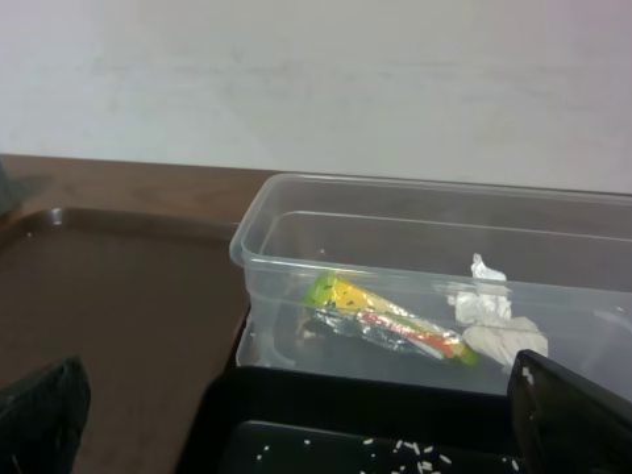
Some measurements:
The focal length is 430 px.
Prompt: gripper to the wrapper at [360, 315]: go left or go right?
[1] left [2] right
Response: 2

Prompt: How much more must the gripper move forward for its fingers to be level with the wrapper at [360, 315]?
[1] 4.3 cm [2] 16.3 cm [3] 2.2 cm [4] 8.4 cm
Response: 2

